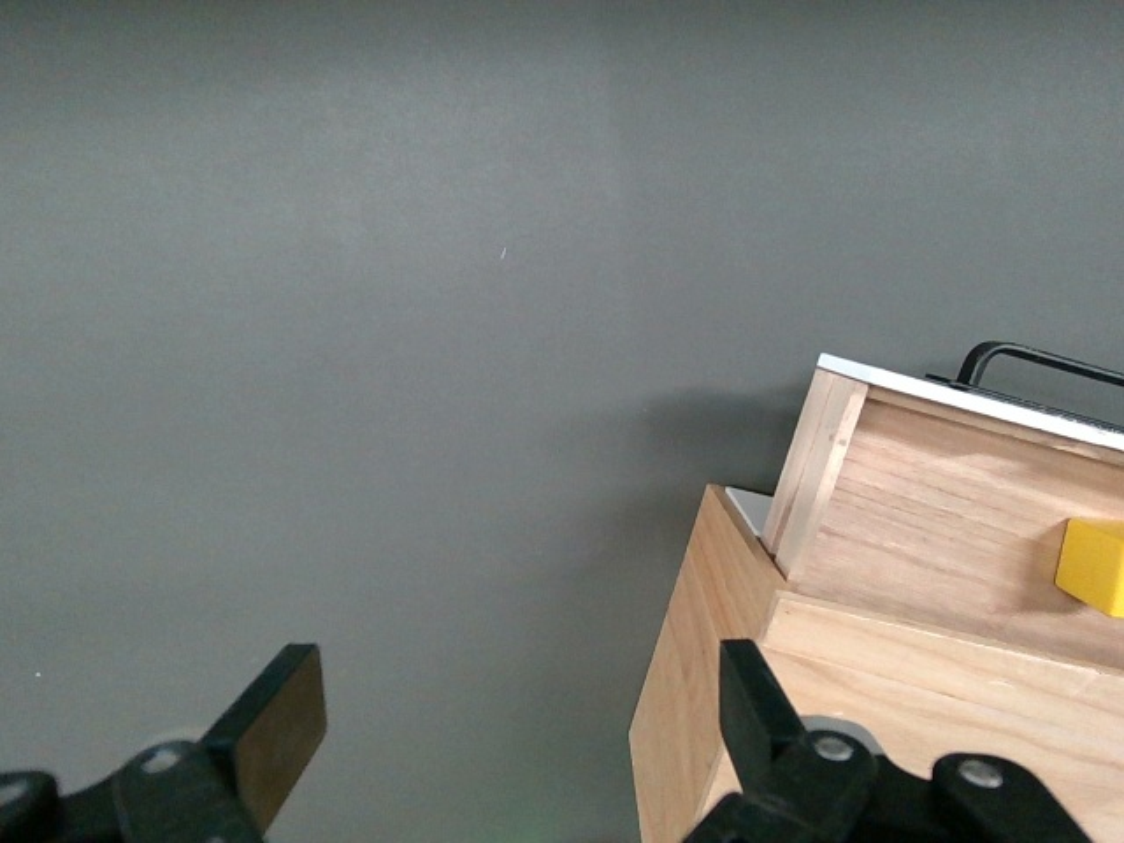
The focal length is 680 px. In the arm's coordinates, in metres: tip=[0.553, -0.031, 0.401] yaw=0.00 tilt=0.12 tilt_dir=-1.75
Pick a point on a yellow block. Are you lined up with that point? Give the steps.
Yellow block: at (1091, 569)
Going straight down, the gripper lands at: (565, 403)
Error right in the picture ≈ 0.340 m
Error up in the picture ≈ -0.091 m
Picture right, in the arm's axes = (cos(yaw), sin(yaw)) = (cos(0.00), sin(0.00)) = (1.000, 0.000)
Picture up, in the arm's axes = (-sin(yaw), cos(yaw)) = (0.000, 1.000)
Move = error right * picture right + error up * picture up = 0.340 * (1.000, 0.000) + (-0.091) * (0.000, 1.000) = (0.340, -0.091) m
Target = tip + move = (0.553, -0.031) + (0.340, -0.091) = (0.893, -0.122) m
Distance to move = sqrt(0.340^2 + (-0.091)^2) = 0.352 m
Lined up (within 0.02 m)? 0.352 >= 0.02, so no
